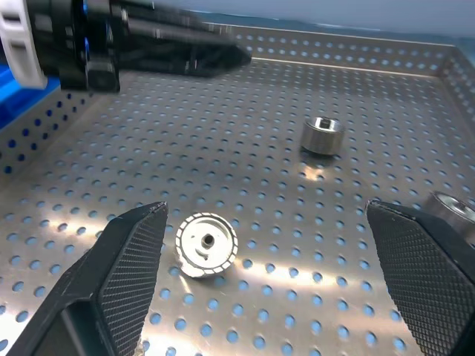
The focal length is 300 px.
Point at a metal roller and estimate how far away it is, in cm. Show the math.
Pixel: (323, 133)
Opposite edges: (303, 132), (342, 139)
Span in the image = sqrt((342 - 303)^2 + (139 - 132)^2) = 40 px
Physical span ≈ 3.9 cm
Distance = focal length * physical span / span in the image = 300 * 3.9 / 40 = 29.2 cm
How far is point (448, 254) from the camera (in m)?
0.065
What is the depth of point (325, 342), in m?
0.181
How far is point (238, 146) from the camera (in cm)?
31.0
